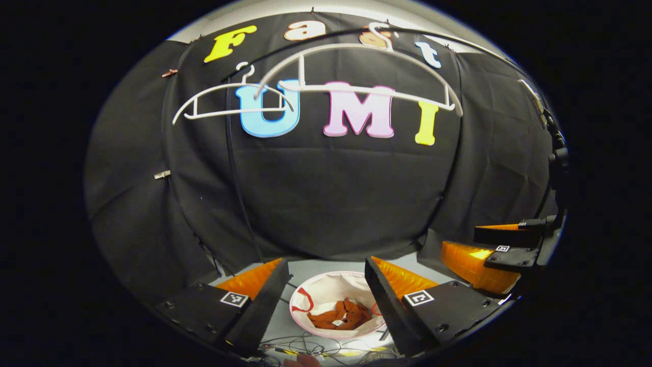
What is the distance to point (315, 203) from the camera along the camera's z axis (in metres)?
0.819

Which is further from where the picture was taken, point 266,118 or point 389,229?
point 389,229

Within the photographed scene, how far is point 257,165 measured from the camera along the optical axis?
706 millimetres

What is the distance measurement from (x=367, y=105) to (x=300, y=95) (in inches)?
11.77

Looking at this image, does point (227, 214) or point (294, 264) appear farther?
point (294, 264)

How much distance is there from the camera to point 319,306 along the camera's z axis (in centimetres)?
50.6

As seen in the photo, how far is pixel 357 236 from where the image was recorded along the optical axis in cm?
98.3

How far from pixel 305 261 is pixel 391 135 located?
107.2cm

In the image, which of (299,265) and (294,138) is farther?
(299,265)

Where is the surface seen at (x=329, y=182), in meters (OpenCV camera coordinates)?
(0.016, -0.018, 0.777)

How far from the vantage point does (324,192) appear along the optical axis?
0.796 metres

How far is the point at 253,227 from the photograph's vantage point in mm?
855

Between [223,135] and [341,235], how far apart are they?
2.999 feet

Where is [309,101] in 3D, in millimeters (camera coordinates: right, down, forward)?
(-68, -413, 610)

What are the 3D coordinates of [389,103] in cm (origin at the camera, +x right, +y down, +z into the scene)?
(30.3, -44.4, 63.7)

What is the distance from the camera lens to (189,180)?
686 mm

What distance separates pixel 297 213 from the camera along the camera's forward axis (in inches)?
32.88

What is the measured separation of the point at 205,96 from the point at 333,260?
1.416 m

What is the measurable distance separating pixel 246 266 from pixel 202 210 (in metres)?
0.611

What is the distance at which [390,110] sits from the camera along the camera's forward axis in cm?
65.5

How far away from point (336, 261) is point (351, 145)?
0.906 metres
